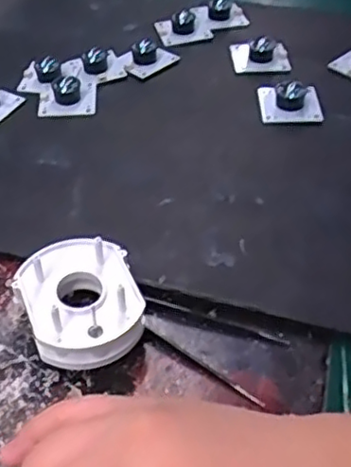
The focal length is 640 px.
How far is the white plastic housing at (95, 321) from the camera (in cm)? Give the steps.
Edge pixels: (58, 242), (107, 365)
Actual size ≈ 6.9 cm
Size in pixels = √((107 - 58)² + (365 - 242)²) = 132 px
Depth = focal length × actual size / size in pixels = 640 × 6.9 / 132 = 33.5 cm
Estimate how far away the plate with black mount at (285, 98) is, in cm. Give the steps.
Edge pixels: (258, 103), (319, 102)
Actual size ≈ 4.6 cm
Size in pixels = √((319 - 258)² + (103 - 102)²) = 61 px
Depth = focal length × actual size / size in pixels = 640 × 4.6 / 61 = 48.3 cm
